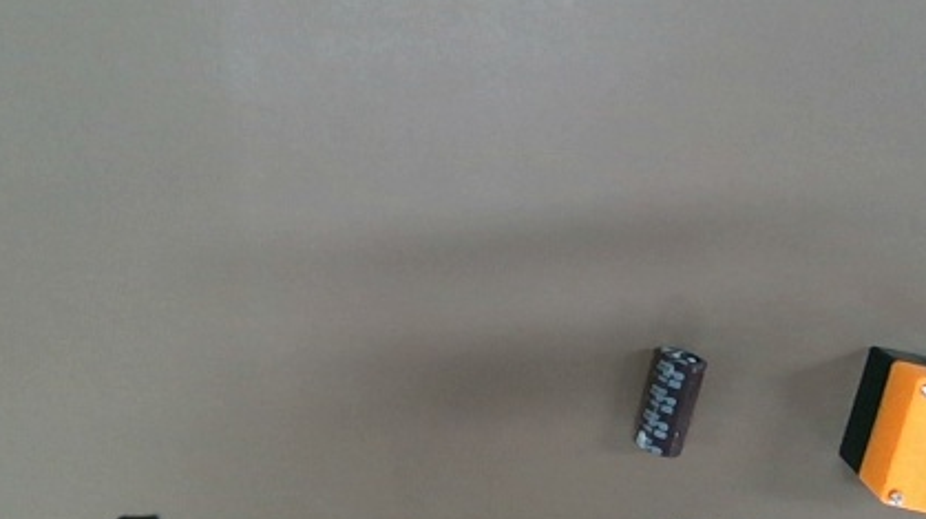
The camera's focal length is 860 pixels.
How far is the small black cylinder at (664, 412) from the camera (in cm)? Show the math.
True size ≈ 6.6 cm
Edge pixels: (653, 454), (683, 350)
Size in the image = √((683 - 653)² + (454 - 350)²) = 108 px
Depth = focal length · true size / size in the image = 860 · 6.6 / 108 = 52.6 cm
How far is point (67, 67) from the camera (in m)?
0.514
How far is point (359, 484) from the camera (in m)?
0.556
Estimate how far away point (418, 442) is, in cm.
55.0
